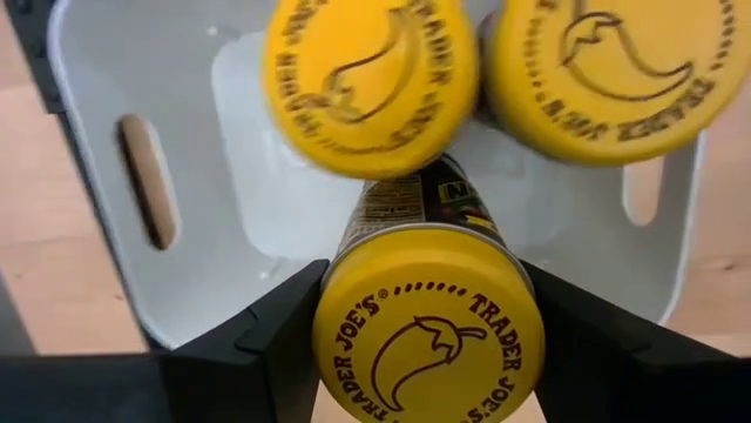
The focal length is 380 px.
<question>Is the yellow-lidded spice jar at (428,323) less than 7.4 cm away from the gripper tips or not? Return a boolean.</question>
<answer>True</answer>
